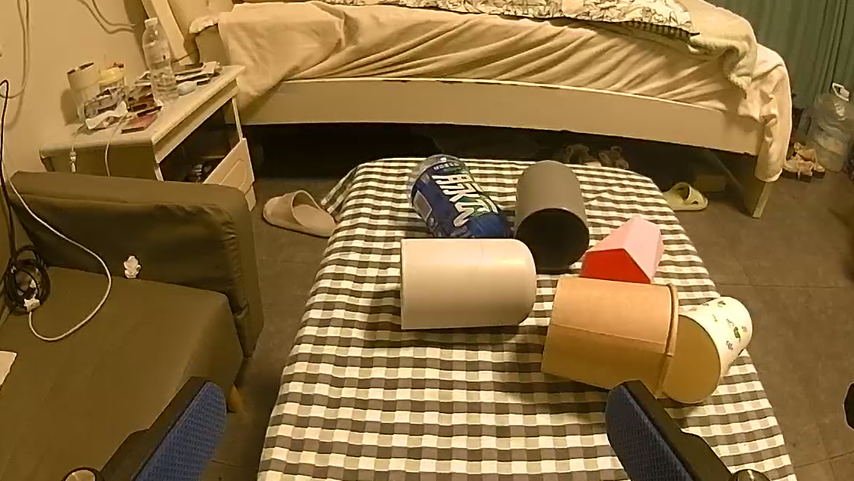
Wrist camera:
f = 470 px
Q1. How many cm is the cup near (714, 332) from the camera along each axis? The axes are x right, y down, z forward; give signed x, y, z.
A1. (21.3, 5.8, 27.6)

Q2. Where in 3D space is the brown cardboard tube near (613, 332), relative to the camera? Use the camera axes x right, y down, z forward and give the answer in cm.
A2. (13.1, 5.4, 28.2)

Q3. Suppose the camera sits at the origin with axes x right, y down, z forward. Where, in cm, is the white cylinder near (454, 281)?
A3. (2.9, 2.3, 33.6)

